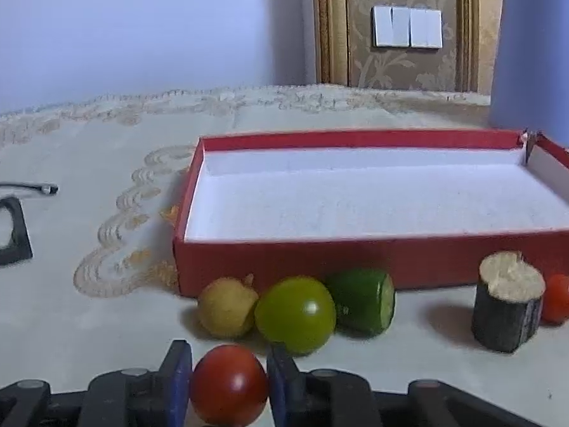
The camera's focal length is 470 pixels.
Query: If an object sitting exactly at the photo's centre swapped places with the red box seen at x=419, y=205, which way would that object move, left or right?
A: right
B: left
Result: A
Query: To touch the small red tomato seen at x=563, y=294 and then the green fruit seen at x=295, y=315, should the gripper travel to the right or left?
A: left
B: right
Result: A
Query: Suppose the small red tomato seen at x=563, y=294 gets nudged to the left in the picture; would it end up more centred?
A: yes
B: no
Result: A
